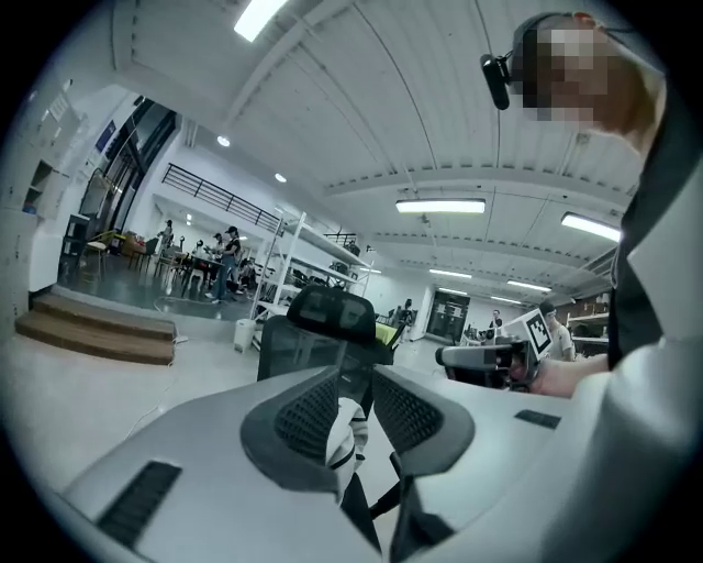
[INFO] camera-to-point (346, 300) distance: 0.66m
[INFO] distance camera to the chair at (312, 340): 0.62m
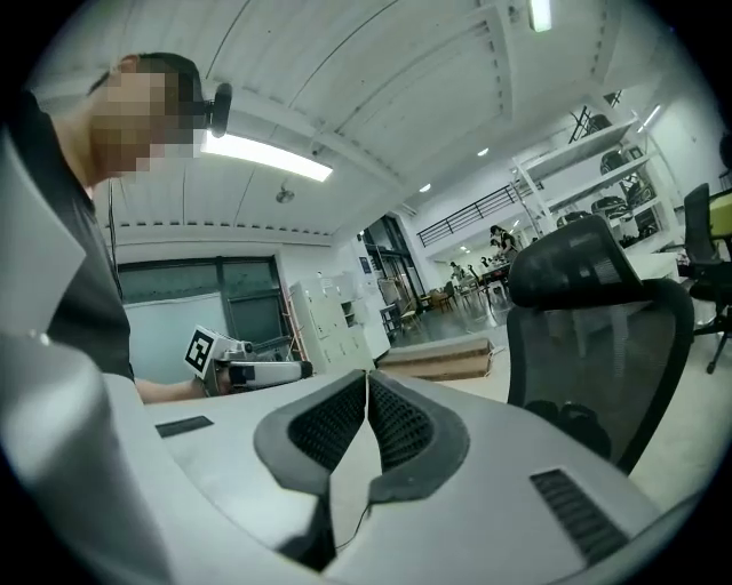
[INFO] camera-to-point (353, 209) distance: 3.05m
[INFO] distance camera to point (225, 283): 2.33m
